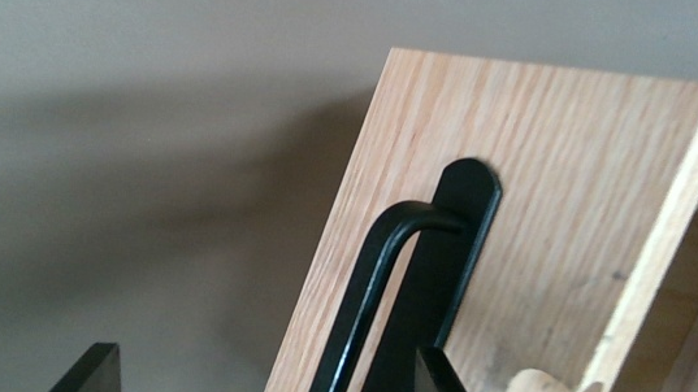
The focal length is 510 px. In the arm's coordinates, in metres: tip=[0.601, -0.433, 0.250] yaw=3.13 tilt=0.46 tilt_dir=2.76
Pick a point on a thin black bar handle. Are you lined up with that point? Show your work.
Thin black bar handle: at (395, 336)
Where the gripper would land: (142, 139)
Error right in the picture ≈ 0.055 m
Error up in the picture ≈ -0.025 m
Picture right, in the arm's axes = (cos(yaw), sin(yaw)) = (cos(3.13), sin(3.13)) = (-1.000, 0.012)
Picture up, in the arm's axes = (-sin(yaw), cos(yaw)) = (-0.012, -1.000)
Move = error right × picture right + error up × picture up = 0.055 × (-1.000, 0.012) + (-0.025) × (-0.012, -1.000) = (-0.055, 0.026) m
Target = tip + move = (0.601, -0.433) + (-0.055, 0.026) = (0.546, -0.407) m
Distance to move = √((-0.055)² + 0.026²) = 0.061 m
Lined up (within 0.02 m)? 0.061 ≥ 0.02, so no
